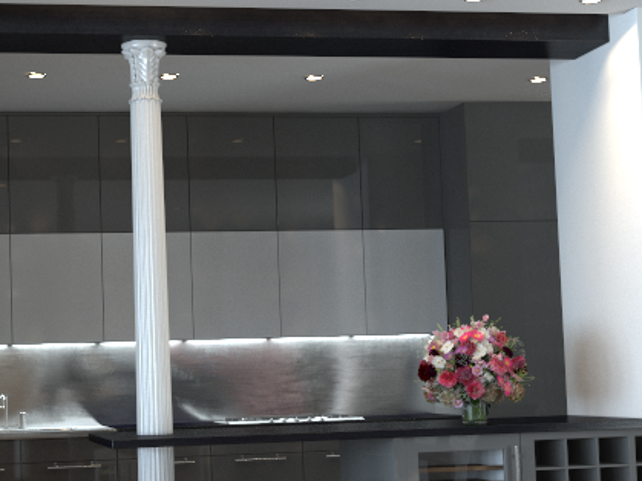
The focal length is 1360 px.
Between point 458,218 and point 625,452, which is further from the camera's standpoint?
point 458,218

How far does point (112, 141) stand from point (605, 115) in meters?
3.28

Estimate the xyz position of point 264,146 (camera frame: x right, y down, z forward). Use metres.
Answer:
(-0.39, -0.64, 9.24)

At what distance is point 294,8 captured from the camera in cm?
687

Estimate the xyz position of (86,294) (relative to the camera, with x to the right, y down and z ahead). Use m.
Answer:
(-1.53, 0.36, 8.81)

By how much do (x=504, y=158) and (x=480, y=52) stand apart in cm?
193

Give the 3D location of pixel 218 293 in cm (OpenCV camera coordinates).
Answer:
(-69, 35, 905)

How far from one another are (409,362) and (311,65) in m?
2.70

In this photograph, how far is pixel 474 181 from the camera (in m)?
9.19

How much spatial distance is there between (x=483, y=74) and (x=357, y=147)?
1280 mm

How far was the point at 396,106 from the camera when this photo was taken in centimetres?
931

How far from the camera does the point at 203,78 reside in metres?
8.15

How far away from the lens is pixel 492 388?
691cm

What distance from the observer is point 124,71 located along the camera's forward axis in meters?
7.84

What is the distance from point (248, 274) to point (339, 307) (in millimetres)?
660

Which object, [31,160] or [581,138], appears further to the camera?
[31,160]

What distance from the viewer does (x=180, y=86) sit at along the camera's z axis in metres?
8.33

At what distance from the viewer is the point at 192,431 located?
6.92m

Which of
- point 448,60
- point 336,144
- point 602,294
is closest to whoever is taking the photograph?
point 602,294

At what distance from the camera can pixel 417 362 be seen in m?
9.77

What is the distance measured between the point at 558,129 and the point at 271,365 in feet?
9.00

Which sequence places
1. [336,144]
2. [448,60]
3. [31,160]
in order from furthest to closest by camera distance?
[336,144], [31,160], [448,60]

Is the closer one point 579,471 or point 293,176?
point 579,471
